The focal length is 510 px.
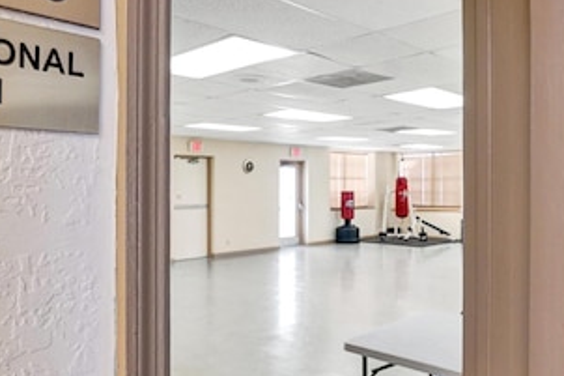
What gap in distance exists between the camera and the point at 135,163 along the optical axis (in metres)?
0.62

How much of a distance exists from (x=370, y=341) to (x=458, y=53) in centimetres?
239

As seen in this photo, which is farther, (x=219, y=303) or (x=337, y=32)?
(x=219, y=303)

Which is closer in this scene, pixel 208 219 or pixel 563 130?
pixel 563 130

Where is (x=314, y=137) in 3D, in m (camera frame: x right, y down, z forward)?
(0.64, -0.98, 10.31)

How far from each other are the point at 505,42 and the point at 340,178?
40.6 ft

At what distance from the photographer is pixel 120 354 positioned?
62 centimetres

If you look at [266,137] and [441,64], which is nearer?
[441,64]

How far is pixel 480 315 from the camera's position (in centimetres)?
148

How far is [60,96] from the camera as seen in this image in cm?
58

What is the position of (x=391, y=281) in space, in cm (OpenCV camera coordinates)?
(169, 146, 791)

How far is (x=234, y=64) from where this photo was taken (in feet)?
13.8

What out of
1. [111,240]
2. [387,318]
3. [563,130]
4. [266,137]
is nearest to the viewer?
[111,240]

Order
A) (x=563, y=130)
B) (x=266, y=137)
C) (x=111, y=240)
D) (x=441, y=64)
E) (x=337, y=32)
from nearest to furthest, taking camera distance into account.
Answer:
(x=111, y=240)
(x=563, y=130)
(x=337, y=32)
(x=441, y=64)
(x=266, y=137)

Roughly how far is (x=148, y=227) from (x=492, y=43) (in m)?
1.24

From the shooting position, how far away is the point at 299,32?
3.32 metres

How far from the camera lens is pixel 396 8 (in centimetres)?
293

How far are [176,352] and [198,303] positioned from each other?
1993mm

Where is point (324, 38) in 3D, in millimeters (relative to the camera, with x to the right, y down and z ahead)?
(275, -978, 3455)

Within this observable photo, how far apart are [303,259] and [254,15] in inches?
306

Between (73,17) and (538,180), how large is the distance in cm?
118

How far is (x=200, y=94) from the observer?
5.45m

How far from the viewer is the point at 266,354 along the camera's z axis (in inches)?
183
